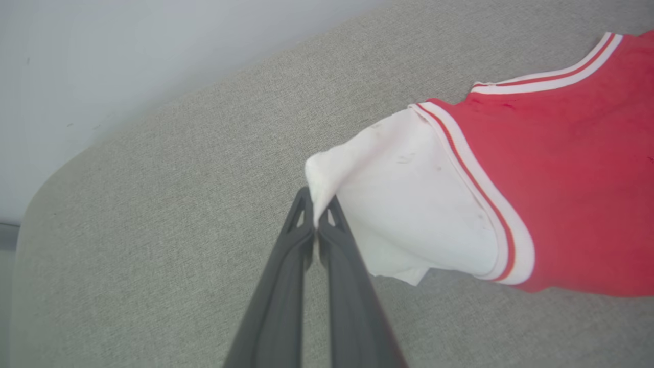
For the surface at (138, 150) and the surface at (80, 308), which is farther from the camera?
the surface at (138, 150)
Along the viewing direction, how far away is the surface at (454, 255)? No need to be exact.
~13 cm
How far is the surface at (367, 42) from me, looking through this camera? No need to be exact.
~27 cm
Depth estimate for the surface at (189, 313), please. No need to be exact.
~18 cm
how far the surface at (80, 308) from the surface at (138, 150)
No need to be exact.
~15 cm
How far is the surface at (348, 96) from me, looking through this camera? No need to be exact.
~24 cm
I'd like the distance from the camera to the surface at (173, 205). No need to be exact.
~22 cm
